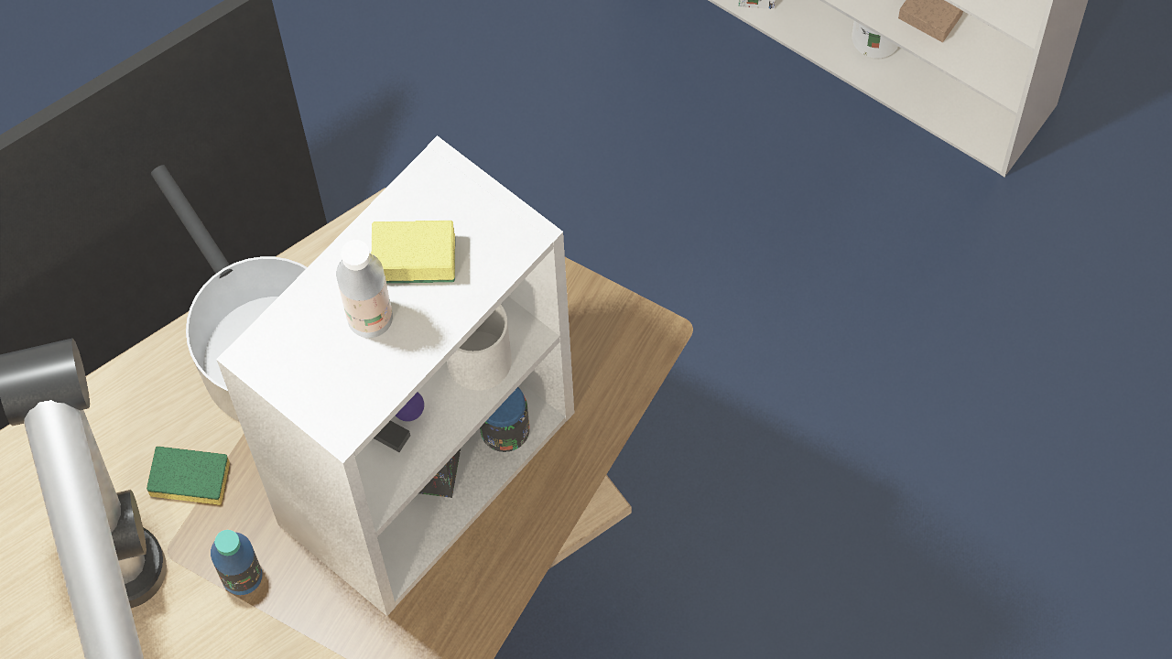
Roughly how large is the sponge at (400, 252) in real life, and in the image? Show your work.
Real size ≈ 9.3 cm
Edges: (371, 252), (454, 252)
Apparent size = 454 - 371 = 83 px
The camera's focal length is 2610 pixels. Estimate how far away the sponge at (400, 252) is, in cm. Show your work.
Depth = focal length × real size / apparent size = 2610 × 9.3 / 83 = 292.4 cm
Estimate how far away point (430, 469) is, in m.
3.122
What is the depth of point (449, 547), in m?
3.373
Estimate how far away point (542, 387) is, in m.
3.402
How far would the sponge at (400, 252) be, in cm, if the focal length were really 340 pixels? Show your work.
Depth = focal length × real size / apparent size = 340 × 9.3 / 83 = 38.1 cm
